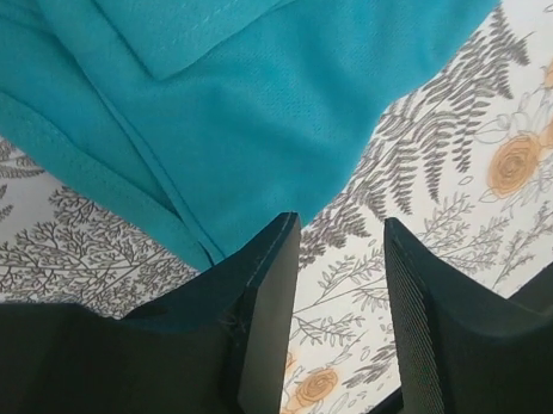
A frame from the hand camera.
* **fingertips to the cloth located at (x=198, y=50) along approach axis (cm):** 4.0
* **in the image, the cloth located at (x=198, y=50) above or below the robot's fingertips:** above
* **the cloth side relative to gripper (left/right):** left
